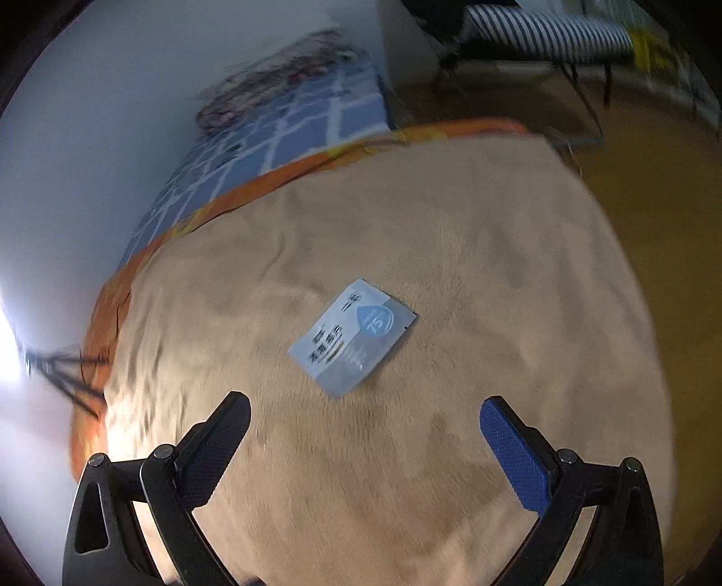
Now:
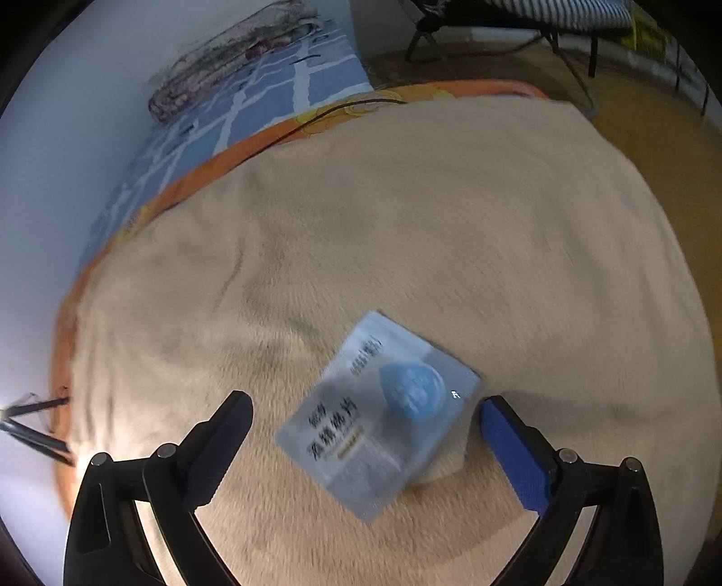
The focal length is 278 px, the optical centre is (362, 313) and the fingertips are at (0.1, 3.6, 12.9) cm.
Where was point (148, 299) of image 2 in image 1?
[204, 275]
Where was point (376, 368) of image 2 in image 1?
[355, 308]
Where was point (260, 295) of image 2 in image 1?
[293, 270]
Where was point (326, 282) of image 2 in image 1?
[336, 263]
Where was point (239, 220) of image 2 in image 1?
[282, 224]
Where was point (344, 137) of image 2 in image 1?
[359, 171]
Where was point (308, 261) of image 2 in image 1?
[326, 251]
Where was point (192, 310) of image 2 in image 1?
[242, 280]
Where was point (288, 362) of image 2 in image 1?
[306, 307]
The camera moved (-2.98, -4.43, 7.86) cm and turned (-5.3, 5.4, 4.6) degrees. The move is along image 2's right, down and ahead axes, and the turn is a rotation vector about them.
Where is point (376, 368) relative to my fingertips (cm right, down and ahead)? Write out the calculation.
Same point in image 1: (355, 308)
Lens distortion: small
Without the rotation = (355, 308) rotated by (5.3, -5.4, -4.6) degrees = (327, 284)
Shift in y = 284 − 368 = -84 px
Pixels from centre = 284 − 313 = -29 px
Depth = (focal length × move down − pixels from centre × move ahead) ÷ shift = (278 × (-4.43) − (-29) × 7.86) ÷ (-84) = (-1231.54 − (-227.94)) ÷ (-84) = -1003.6 ÷ (-84) = 11.9 cm
Right of the camera = (x − centre x) × depth ÷ focal length = (376 − 362) × 11.9 ÷ 278 = 0.6 cm
Down from the camera = (y − centre y) × depth ÷ focal length = (368 − 313) × 11.9 ÷ 278 = 2.4 cm
Offset = (right, down, depth) − fingertips = (0.6, 2.4, 11.9) − (0.1, 3.6, 12.9) = (0.5, -1.2, -1.0) cm
Between the fingers? maybe
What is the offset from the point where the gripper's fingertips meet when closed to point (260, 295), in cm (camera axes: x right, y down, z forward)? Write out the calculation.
Same point in image 1: (293, 270)
Lens distortion: small
Without the rotation = (293, 270) rotated by (5.3, -5.4, -4.6) degrees = (258, 249)
Shift in y = 249 − 295 = -46 px
Pixels from centre = 249 − 313 = -64 px
Depth = (focal length × move down − pixels from centre × move ahead) ÷ shift = (278 × (-4.43) − (-64) × 7.86) ÷ (-46) = (-1231.54 − (-503.04)) ÷ (-46) = -728.5 ÷ (-46) = 15.8 cm
Right of the camera ≈ -6.1 cm
Down from the camera ≈ -1.1 cm
Offset = (right, down, depth) − fingertips = (-6.1, -1.1, 15.8) − (0.1, 3.6, 12.9) = (-6.2, -4.7, 2.9) cm
Between the fingers? no
